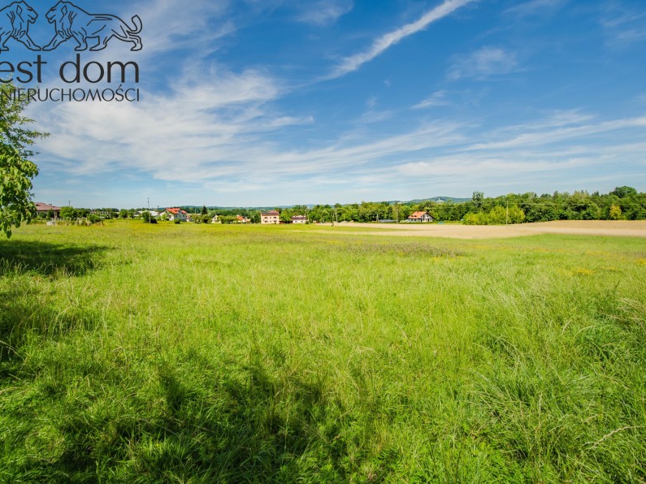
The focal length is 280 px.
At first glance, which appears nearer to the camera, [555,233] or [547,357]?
[547,357]

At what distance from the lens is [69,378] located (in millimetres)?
3680

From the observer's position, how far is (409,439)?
10.6 ft

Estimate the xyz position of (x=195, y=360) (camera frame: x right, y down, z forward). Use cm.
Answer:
(-215, 199, 451)

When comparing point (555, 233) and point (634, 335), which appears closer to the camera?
point (634, 335)

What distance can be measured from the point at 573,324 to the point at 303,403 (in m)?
5.49

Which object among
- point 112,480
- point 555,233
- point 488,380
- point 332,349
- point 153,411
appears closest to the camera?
point 112,480

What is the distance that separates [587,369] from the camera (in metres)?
4.58

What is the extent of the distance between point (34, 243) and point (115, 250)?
771 centimetres

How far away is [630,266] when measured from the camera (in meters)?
15.5

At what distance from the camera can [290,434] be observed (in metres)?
3.24

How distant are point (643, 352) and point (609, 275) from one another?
10151mm

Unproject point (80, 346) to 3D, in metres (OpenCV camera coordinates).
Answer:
(-4.19, 1.80, 4.52)

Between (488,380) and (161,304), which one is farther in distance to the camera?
(161,304)

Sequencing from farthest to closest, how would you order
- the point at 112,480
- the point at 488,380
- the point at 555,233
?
the point at 555,233 > the point at 488,380 > the point at 112,480

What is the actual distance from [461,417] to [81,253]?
19462 millimetres

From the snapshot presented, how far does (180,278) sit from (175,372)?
247 inches

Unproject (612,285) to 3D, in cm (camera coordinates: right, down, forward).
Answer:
(942, 143, 975)

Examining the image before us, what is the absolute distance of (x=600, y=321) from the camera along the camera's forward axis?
6047 mm

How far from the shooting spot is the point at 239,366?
453 centimetres

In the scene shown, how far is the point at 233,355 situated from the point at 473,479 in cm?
372

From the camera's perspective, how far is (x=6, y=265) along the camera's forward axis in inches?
389

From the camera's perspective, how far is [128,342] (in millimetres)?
4737
